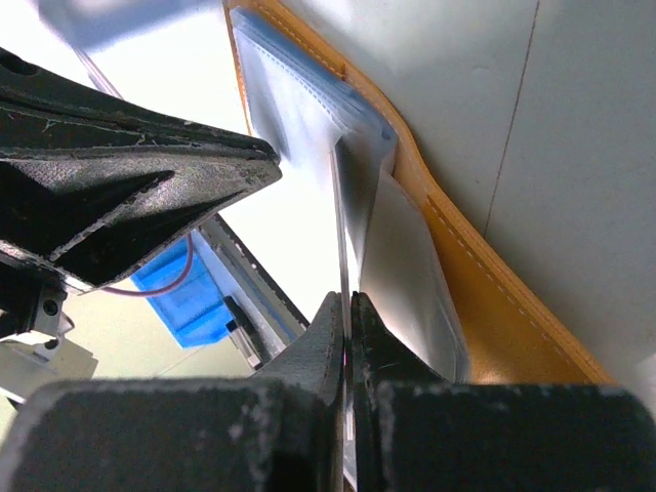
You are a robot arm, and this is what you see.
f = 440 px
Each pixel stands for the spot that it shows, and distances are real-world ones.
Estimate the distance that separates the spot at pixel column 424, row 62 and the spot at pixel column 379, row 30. About 0.014 meters, straight-line.
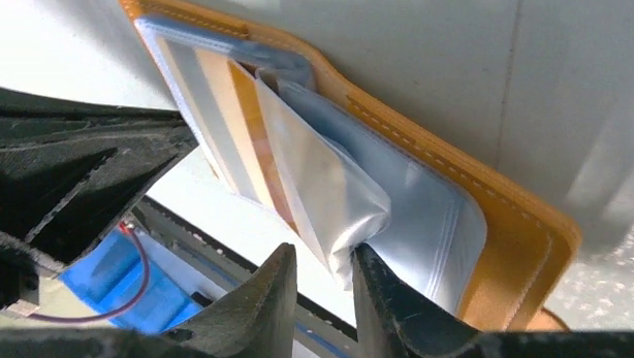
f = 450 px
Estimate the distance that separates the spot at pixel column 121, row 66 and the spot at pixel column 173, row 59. About 0.080 meters, straight-line.
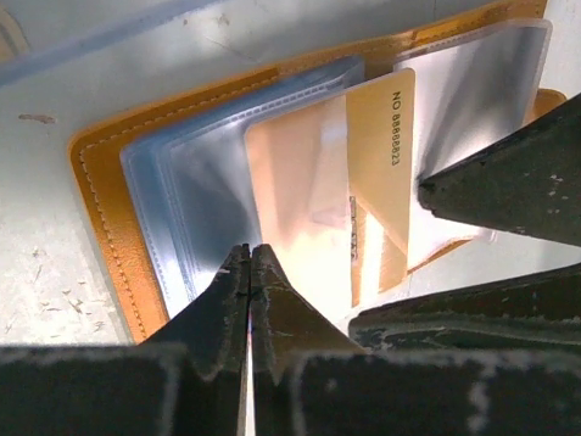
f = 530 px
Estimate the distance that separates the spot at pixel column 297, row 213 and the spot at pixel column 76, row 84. About 0.071 meters, straight-line.
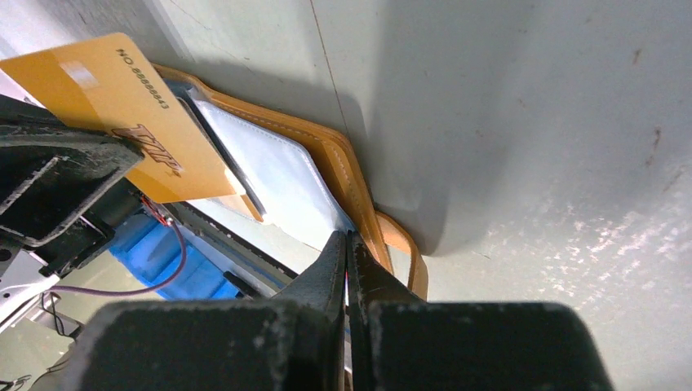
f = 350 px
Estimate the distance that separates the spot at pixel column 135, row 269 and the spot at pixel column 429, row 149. About 0.775 meters, straight-line.
